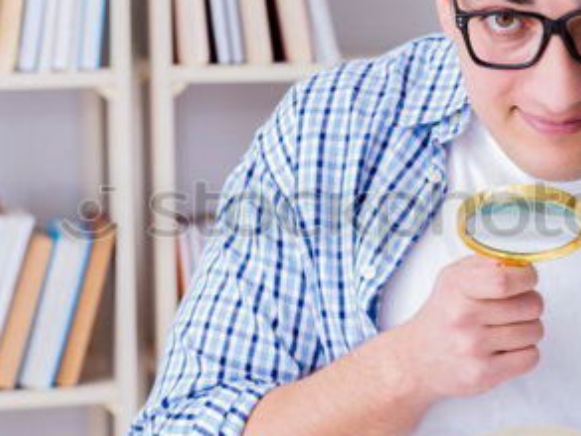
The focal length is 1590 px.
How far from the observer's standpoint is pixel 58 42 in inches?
93.2

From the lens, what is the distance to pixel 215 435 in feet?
4.50

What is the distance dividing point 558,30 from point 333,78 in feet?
1.06

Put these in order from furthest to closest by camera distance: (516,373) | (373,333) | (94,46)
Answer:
(94,46) > (373,333) > (516,373)

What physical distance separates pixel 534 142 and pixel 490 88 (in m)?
0.06

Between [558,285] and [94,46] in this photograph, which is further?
[94,46]

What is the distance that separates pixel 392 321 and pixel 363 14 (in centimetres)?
135

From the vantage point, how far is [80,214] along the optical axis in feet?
8.77

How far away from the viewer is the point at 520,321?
1.20 metres

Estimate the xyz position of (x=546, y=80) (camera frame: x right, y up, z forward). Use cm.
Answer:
(20, 11, 126)

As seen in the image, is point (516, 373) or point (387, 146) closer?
point (516, 373)

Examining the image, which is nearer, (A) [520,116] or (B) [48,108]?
(A) [520,116]

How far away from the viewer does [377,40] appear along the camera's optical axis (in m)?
2.73

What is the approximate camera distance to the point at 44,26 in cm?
237

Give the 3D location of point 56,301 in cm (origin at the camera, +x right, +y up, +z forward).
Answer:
(-35, -12, 240)

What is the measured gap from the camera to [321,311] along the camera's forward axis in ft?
4.79

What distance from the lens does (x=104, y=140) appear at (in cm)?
262

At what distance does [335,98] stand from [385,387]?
0.33 meters

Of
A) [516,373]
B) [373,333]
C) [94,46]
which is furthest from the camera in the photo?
[94,46]

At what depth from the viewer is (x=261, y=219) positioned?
146 cm

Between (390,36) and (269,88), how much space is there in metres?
0.23

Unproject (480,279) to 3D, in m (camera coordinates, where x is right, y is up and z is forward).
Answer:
(0.14, -0.05, 1.18)

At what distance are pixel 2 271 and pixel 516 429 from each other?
4.70 feet
